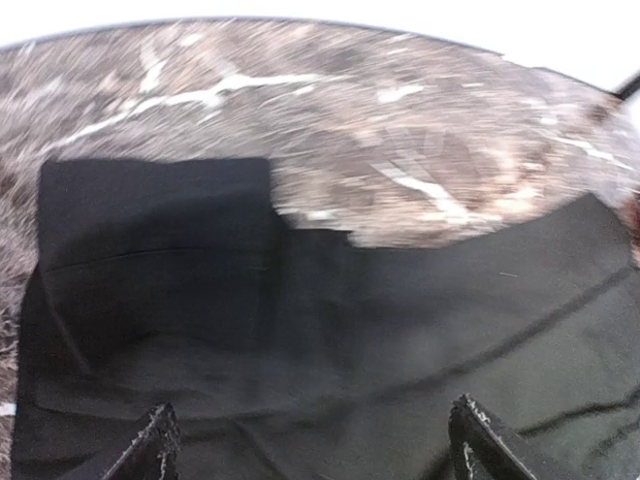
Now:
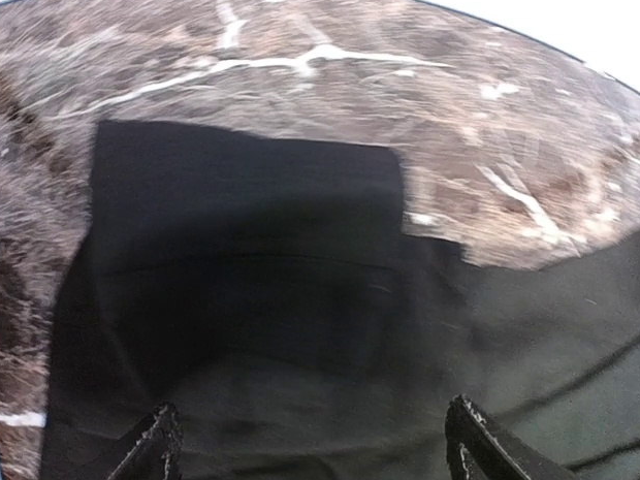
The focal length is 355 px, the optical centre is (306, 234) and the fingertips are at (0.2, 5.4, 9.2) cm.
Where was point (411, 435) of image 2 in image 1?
[314, 398]
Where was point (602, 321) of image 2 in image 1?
[523, 292]
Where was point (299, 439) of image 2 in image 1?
[219, 407]
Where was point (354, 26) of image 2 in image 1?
[260, 55]
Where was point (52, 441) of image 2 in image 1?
[21, 421]
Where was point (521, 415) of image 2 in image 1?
[438, 383]
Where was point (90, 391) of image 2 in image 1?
[50, 376]
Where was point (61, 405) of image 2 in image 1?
[27, 390]
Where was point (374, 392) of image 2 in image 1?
[274, 360]
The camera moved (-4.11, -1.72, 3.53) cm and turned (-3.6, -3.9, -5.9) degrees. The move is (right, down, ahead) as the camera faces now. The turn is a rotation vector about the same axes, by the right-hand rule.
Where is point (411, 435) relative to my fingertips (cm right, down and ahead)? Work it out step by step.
Same point in image 1: (314, 398)
Lens distortion: too large to triangulate
Depth ~ 15.4 cm
Right of the camera ~ 5.3 cm
Down from the camera ~ 10.1 cm
From the fingertips = (right, down, depth) - fingertips = (5.3, 10.1, 15.4) - (0.2, 5.4, 9.2) = (5.1, 4.7, 6.2) cm
Between the fingers? no
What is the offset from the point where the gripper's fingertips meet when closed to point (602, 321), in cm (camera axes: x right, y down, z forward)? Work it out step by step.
Same point in image 1: (523, 292)
Lens distortion: too large to triangulate
Depth ~ 20.1 cm
Right of the camera ~ 22.8 cm
Down from the camera ~ 6.7 cm
From the fingertips = (right, down, depth) - fingertips = (22.8, 6.7, 20.1) - (0.2, 5.4, 9.2) = (22.6, 1.3, 10.9) cm
Between the fingers? no
